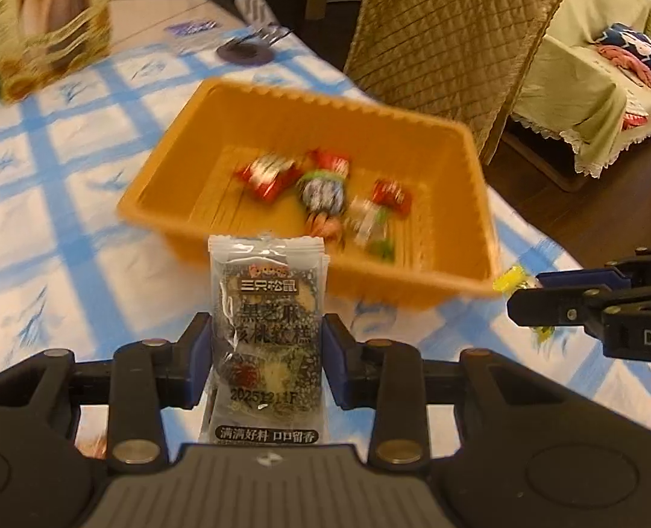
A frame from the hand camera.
1. distance the grey-black snack packet @ (266, 314) and the quilted chair @ (443, 31)
about 86.5 cm
2. Identify whichever of the spot at (467, 341) and the grey-black snack packet @ (266, 314) lies farther from the camera.
the spot at (467, 341)
3. distance from camera to the quilted chair @ (443, 31)?
about 81.1 cm
4. what is distance of the spot at (596, 244) to the camera
about 165.0 cm
5. how about the spot at (355, 262), is it farther than 10 cm from the camera
Answer yes or no.
yes
6. Quick one: how much further out is the spot at (563, 55) than the spot at (322, 391)?
about 135.4 cm
7. What's the camera's distance to the spot at (93, 228)?
about 34.5 cm
